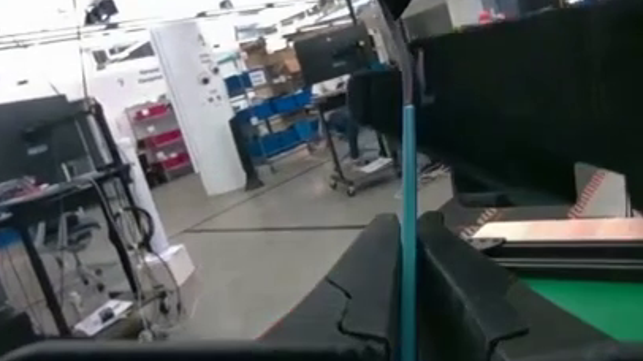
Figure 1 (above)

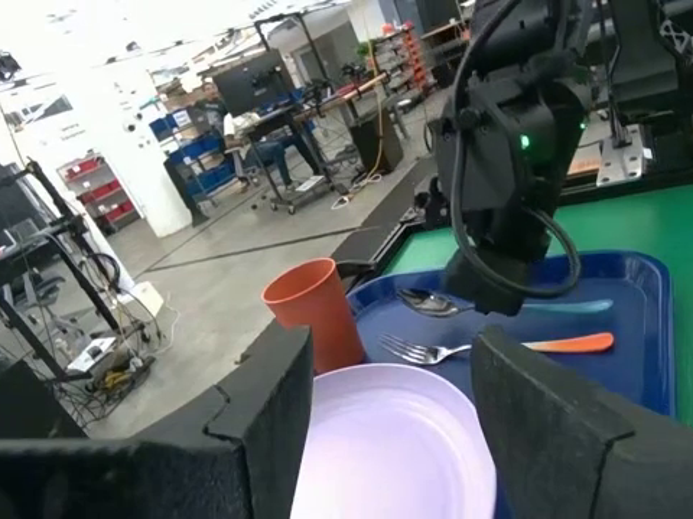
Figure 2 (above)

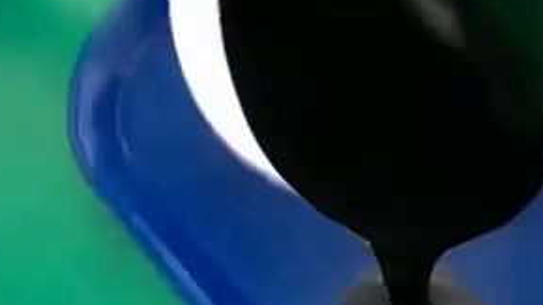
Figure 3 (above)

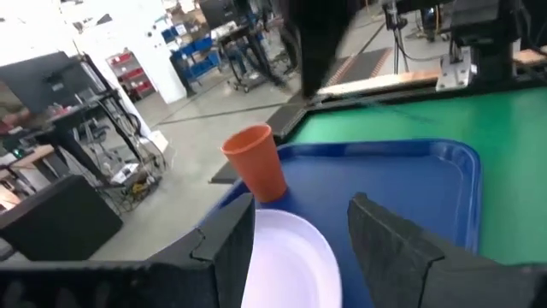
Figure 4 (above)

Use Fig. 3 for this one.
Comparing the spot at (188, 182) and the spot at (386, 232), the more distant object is the spot at (188, 182).
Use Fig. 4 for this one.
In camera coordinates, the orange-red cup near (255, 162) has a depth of 0.41 m.
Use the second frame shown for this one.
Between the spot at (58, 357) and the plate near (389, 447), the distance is 3.32 m.
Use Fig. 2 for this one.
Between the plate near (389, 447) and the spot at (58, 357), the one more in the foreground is the plate near (389, 447).
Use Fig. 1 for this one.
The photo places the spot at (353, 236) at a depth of 3.58 m.
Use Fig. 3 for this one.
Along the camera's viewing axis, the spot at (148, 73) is 0.39 m out.
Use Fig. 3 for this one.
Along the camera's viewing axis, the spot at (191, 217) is 0.35 m out.
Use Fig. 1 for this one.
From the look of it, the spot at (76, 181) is 3.08 m from the camera.
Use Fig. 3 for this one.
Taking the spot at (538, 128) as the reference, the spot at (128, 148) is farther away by 0.30 m.
